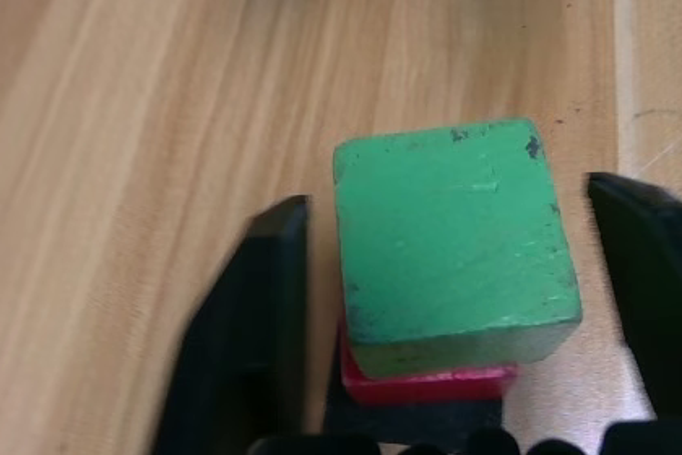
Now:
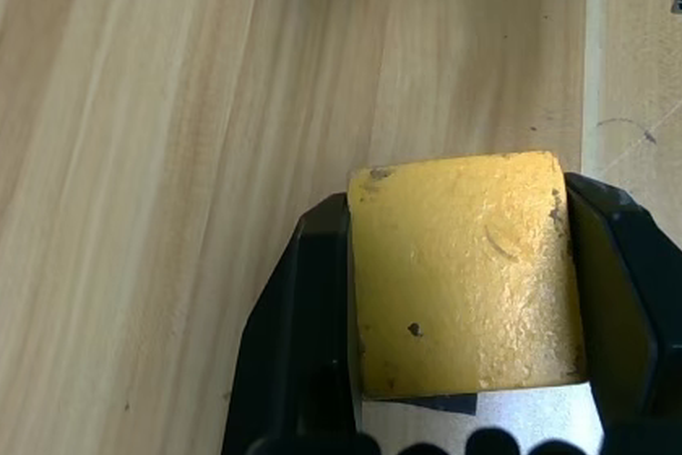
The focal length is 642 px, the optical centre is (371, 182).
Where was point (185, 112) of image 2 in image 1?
[163, 108]
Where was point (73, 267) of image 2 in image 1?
[19, 277]
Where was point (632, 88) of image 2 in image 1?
[672, 77]
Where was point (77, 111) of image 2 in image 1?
[43, 107]
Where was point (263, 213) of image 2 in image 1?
[245, 217]
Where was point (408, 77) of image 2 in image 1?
[414, 69]
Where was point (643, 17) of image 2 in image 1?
[678, 4]
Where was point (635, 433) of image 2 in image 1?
on the gripper
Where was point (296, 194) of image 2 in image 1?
[284, 196]
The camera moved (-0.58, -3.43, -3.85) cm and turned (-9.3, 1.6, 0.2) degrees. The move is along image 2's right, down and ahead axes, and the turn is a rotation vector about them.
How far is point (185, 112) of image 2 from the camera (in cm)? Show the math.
Match in image 1: (163, 108)
Lens distortion: small
Without the rotation = (163, 108) rotated by (9.3, -1.6, -0.2) degrees = (135, -1)
Disparity in y = -1 - 112 = -113 px
Pixels from centre = -1 - 182 = -183 px
Depth = (focal length * move down - pixels from centre * move ahead) / disparity = (642 * (-3.43) - (-183) * (-3.85)) / (-113) = (-2202.06 - 704.55) / (-113) = -2906.61 / (-113) = 25.7 cm
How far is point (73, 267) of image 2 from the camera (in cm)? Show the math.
Match in image 1: (19, 277)
Lens distortion: small
Without the rotation = (19, 277) rotated by (9.3, -1.6, -0.2) degrees = (-1, 174)
Disparity in y = 174 - 267 = -93 px
Pixels from centre = 174 - 182 = -8 px
Depth = (focal length * move down - pixels from centre * move ahead) / disparity = (642 * (-3.43) - (-8) * (-3.85)) / (-93) = (-2202.06 - 30.8) / (-93) = -2232.86 / (-93) = 24.0 cm
